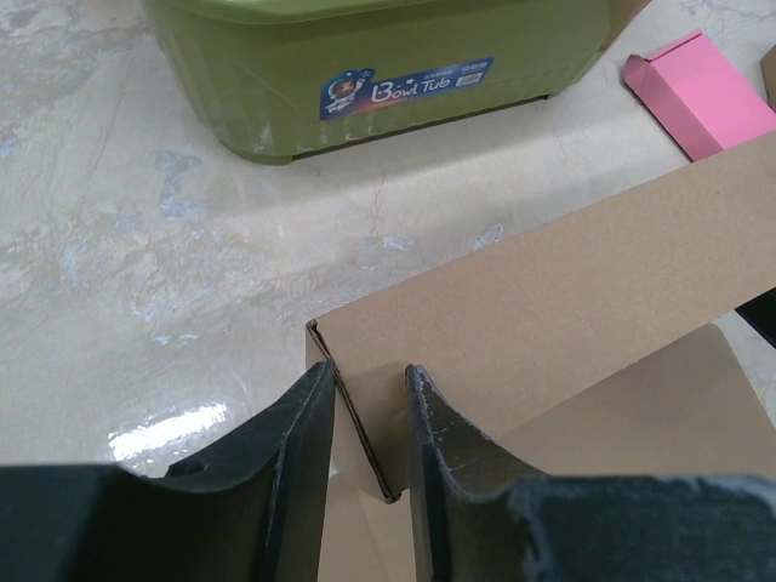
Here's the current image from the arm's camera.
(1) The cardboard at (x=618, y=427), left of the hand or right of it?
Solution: From what I can see, right.
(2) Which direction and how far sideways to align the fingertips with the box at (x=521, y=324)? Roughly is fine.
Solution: Looks like 5 centimetres to the right.
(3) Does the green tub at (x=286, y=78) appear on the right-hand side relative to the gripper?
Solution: nope
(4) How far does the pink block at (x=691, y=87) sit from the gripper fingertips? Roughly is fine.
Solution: Around 44 centimetres, I'd say.
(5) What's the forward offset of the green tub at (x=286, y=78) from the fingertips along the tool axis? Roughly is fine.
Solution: Around 18 centimetres forward.
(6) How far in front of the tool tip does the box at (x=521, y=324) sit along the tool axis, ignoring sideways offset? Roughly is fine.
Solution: The box at (x=521, y=324) is 2 centimetres ahead.
